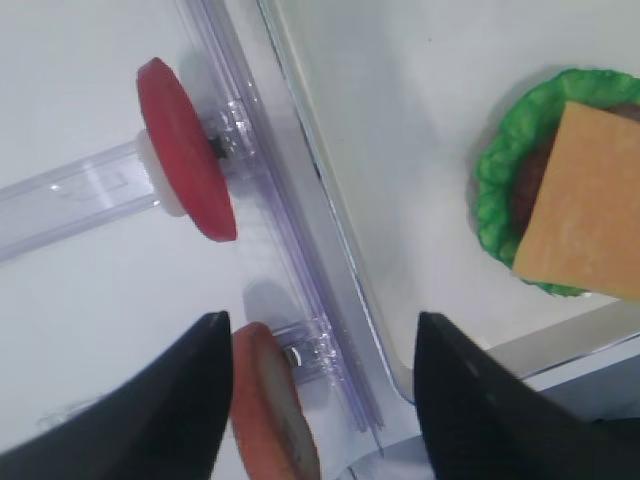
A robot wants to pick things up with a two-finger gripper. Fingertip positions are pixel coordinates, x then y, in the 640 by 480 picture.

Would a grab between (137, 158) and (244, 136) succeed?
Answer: Yes

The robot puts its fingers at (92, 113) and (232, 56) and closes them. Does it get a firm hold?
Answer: Yes

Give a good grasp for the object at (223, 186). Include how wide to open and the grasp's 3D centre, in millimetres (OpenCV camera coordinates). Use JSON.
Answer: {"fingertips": [[148, 172], [236, 135]], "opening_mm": 40, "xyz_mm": [-55, -27, 210]}

